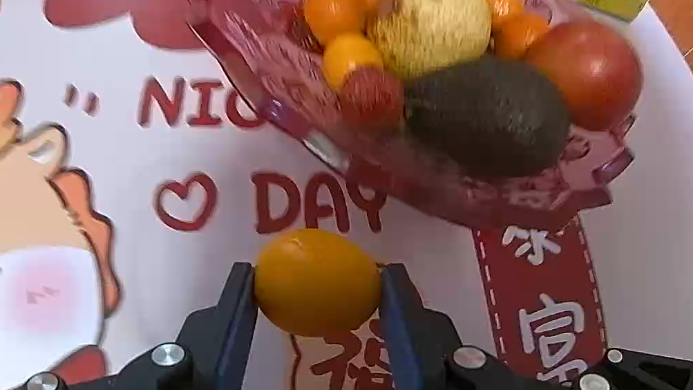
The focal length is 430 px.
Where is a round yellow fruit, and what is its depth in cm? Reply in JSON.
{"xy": [316, 285], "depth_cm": 10.6}
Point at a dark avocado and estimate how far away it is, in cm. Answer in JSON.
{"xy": [492, 114], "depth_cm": 16.9}
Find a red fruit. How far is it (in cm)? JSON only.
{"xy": [584, 57], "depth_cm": 17.3}
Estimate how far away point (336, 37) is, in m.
0.229
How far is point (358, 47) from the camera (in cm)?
21.3
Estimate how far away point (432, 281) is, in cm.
20.3
